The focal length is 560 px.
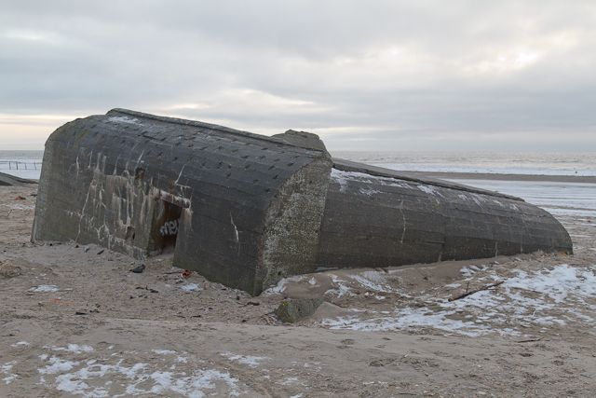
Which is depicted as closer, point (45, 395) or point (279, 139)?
point (45, 395)

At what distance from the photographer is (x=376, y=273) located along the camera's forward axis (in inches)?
268

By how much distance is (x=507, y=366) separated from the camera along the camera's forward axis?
3910mm

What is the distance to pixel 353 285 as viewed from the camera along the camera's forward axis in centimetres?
641

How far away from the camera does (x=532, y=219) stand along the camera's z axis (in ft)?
29.5

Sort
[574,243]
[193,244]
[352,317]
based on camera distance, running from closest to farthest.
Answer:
[352,317] < [193,244] < [574,243]

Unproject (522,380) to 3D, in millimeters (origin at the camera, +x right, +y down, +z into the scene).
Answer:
(1469, 1186, 3646)

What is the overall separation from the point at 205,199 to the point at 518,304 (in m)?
3.72

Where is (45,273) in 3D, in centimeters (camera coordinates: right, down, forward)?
(-314, 92, 693)

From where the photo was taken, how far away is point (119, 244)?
7.75 meters

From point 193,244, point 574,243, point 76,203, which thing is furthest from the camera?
point 574,243

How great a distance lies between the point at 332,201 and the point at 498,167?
47.1 m

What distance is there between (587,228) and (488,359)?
11.1 m

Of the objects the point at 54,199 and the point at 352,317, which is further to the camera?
the point at 54,199

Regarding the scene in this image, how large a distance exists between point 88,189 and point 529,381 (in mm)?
6728

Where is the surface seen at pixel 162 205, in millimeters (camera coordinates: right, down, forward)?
(-1799, 87, 7410)

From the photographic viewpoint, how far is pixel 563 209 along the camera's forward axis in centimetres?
1864

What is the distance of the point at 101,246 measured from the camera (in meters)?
8.02

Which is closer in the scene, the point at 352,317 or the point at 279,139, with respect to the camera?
the point at 352,317

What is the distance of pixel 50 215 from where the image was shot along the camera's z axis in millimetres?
9031

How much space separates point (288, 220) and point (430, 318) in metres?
1.85

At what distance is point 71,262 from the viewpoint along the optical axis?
299 inches

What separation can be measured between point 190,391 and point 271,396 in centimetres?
50
